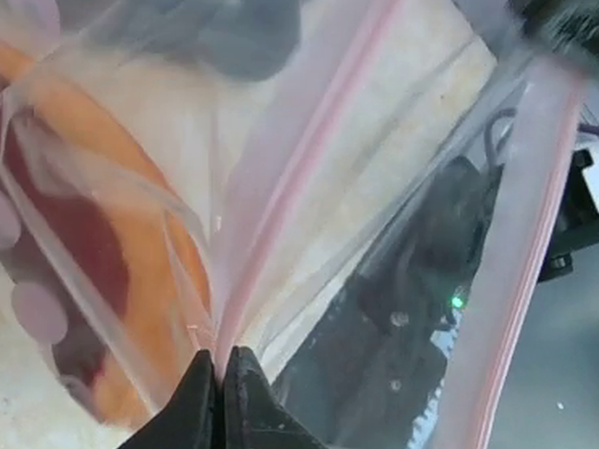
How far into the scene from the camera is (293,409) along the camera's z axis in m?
0.489

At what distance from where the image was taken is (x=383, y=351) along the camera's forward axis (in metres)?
0.549

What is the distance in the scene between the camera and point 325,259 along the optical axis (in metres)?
0.541

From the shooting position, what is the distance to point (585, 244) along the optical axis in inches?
19.40

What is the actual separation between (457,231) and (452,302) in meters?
0.060

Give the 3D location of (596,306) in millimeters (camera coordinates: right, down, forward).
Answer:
(297, 84, 733)

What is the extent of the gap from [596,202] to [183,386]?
1.431 ft

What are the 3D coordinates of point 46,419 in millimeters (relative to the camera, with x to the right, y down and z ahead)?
(-153, 117, 399)

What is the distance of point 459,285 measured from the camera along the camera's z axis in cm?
60.6

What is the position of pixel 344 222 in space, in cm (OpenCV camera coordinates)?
(3.4, -0.1, 56.0)

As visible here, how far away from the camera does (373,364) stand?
0.540m

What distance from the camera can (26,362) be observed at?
15.83 inches

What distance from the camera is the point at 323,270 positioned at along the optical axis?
0.537 metres

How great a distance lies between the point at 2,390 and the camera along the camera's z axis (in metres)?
0.390
